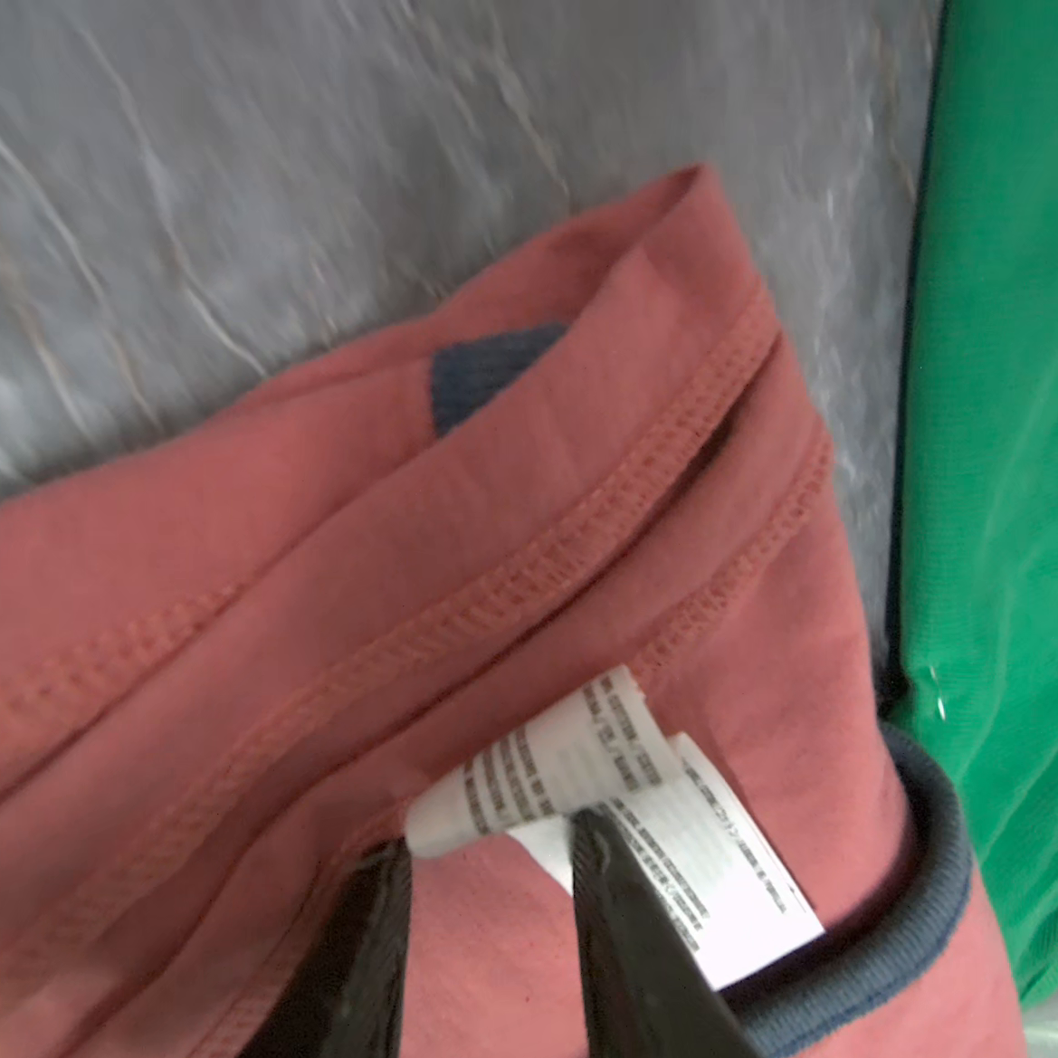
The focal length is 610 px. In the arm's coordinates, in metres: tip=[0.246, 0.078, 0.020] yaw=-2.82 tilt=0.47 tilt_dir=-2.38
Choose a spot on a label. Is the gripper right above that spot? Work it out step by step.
Label: pixel (611, 786)
Where the gripper would land: (473, 840)
Gap right in the picture ≈ 0.012 m
Gap up in the picture ≈ 0.020 m
Picture right, in the arm's axes = (cos(yaw), sin(yaw)) = (cos(-2.82), sin(-2.82)) = (-0.949, -0.316)
Picture up, in the arm's axes = (-sin(yaw), cos(yaw)) = (0.316, -0.949)
Move = gap right × picture right + gap up × picture up = 0.012 × (-0.949, -0.316) + 0.020 × (0.316, -0.949) = (-0.005, -0.023) m
Target = tip + move = (0.246, 0.078) + (-0.005, -0.023) = (0.241, 0.055) m
Distance to move = √((-0.005)² + (-0.023)²) = 0.024 m
Lined up (within 0.02 m)? 0.024 ≥ 0.02, so no
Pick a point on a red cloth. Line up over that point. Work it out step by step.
Red cloth: pixel (96, 659)
Where the gripper would land: (473, 840)
Gap right in the picture ≈ -0.047 m
Gap up in the picture ≈ 0.042 m
Picture right, in the arm's axes = (cos(yaw), sin(yaw)) = (cos(-2.82), sin(-2.82)) = (-0.949, -0.316)
Picture up, in the arm's axes = (-sin(yaw), cos(yaw)) = (0.316, -0.949)
Move = gap right × picture right + gap up × picture up = -0.047 × (-0.949, -0.316) + 0.042 × (0.316, -0.949) = (0.058, -0.025) m
Target = tip + move = (0.246, 0.078) + (0.058, -0.025) = (0.304, 0.053) m
Distance to move = √(0.058² + (-0.025)²) = 0.063 m
Lined up to begin with (within 0.02 m)? 0.063 ≥ 0.02, so no
